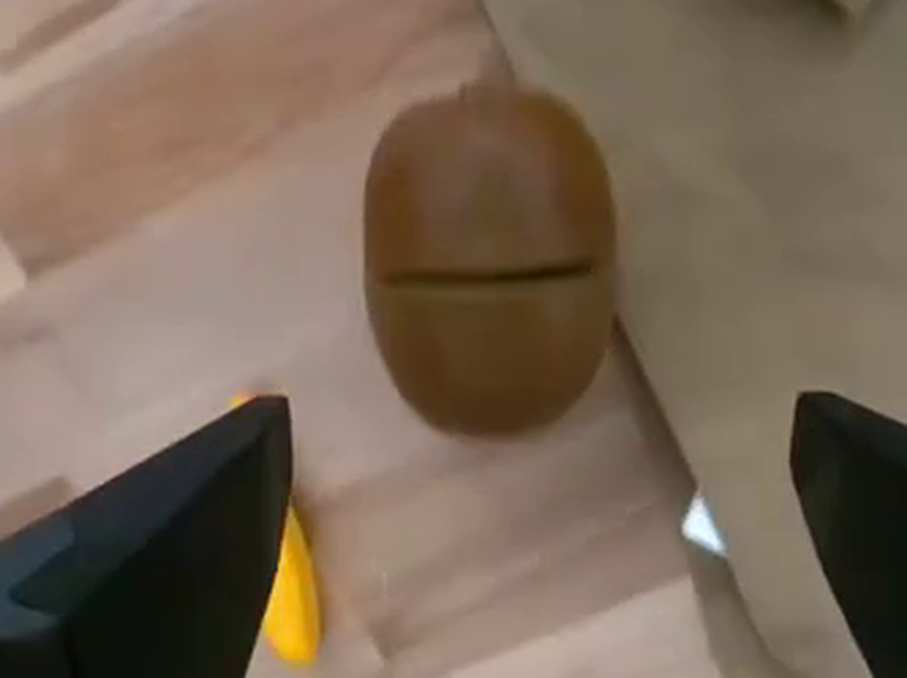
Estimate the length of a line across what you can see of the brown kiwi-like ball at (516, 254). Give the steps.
Real size ≈ 4.5 cm
Edges: (366, 254), (614, 254)
Size in the image = 614 - 366 = 248 px
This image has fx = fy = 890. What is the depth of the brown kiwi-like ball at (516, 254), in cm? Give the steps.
Distance from the camera = focal length · real size / size in the image = 890 · 4.5 / 248 = 16.1 cm
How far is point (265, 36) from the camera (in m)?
0.196
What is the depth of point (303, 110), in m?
0.199
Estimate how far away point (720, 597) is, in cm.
20.9
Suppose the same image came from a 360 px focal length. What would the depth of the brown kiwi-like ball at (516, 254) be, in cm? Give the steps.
Distance from the camera = focal length · real size / size in the image = 360 · 4.5 / 248 = 6.5 cm
